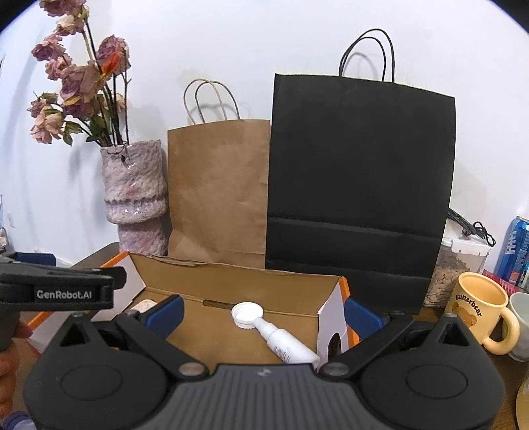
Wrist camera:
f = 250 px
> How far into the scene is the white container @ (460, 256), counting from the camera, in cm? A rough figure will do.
The camera is 29cm from the white container @ (460, 256).
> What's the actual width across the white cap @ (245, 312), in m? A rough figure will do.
0.04m
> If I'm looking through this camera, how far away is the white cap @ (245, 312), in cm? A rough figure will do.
It's about 32cm away.
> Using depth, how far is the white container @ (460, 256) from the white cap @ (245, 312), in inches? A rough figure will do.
I get 13in.
